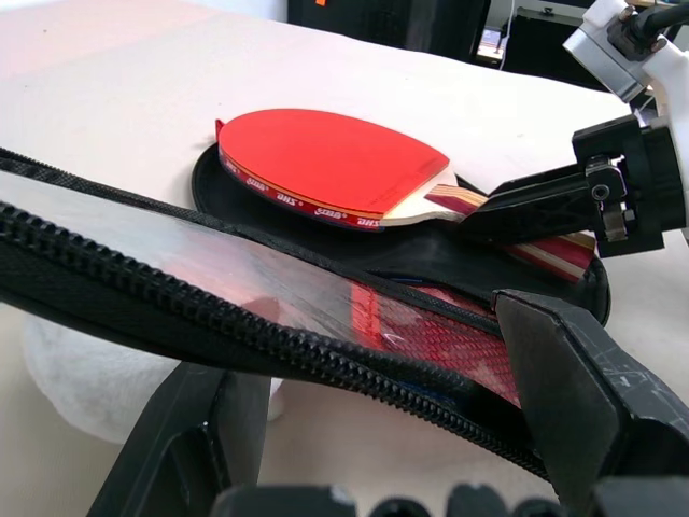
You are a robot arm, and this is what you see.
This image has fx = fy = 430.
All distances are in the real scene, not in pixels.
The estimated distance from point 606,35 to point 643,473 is 16cm.
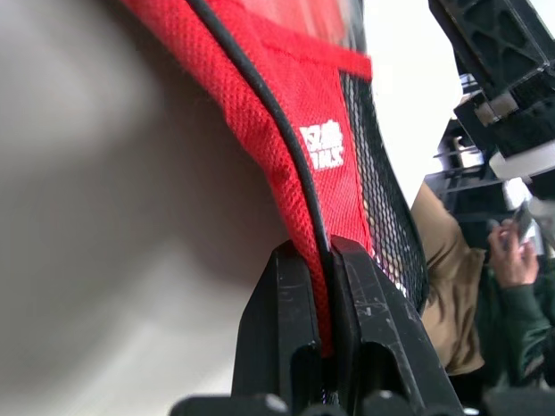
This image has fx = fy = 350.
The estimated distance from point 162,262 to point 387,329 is 9cm.
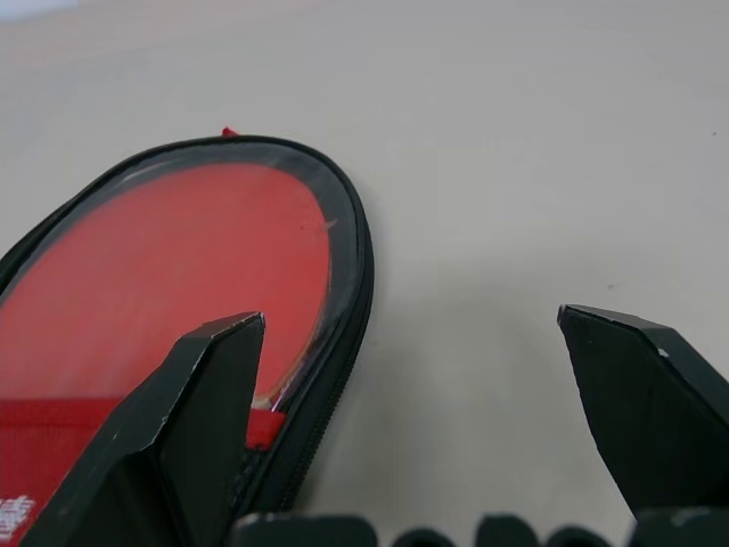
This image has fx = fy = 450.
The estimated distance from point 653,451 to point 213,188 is 19cm.
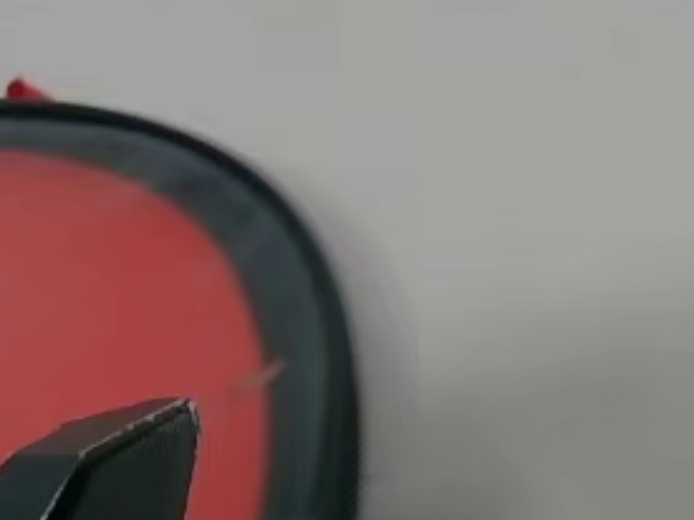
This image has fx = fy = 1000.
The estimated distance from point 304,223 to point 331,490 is 5cm.
